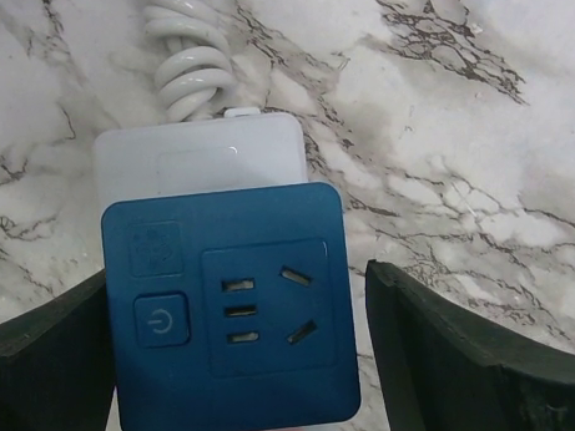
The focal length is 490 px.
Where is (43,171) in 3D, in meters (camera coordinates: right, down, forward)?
(-0.105, -0.019, 0.205)

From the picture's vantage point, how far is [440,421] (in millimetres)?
91

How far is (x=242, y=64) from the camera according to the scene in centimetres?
20.9

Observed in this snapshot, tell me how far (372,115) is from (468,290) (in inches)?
3.35

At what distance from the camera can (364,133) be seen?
21.0 centimetres

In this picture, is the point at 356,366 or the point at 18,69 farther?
the point at 18,69

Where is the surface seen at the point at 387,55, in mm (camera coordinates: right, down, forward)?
(43, -69, 211)

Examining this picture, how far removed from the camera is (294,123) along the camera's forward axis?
0.589ft

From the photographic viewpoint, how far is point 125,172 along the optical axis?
17.6 cm

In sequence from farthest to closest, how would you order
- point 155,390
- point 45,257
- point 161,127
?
point 45,257 → point 161,127 → point 155,390

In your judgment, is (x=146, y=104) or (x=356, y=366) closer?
(x=356, y=366)

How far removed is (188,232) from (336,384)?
0.051 meters

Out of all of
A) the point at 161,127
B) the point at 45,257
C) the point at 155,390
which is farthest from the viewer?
the point at 45,257

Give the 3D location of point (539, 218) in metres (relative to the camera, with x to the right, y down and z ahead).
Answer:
(0.107, 0.001, 0.211)

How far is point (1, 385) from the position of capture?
7.6 cm

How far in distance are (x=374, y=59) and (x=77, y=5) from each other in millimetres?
131

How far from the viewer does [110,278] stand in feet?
0.379

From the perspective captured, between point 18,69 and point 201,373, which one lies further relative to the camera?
point 18,69

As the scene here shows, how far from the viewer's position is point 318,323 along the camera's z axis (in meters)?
0.118

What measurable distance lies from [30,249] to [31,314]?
0.116 metres

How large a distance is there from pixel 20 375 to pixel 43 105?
156 millimetres

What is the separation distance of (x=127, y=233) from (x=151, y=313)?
0.020m

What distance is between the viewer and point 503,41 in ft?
0.699
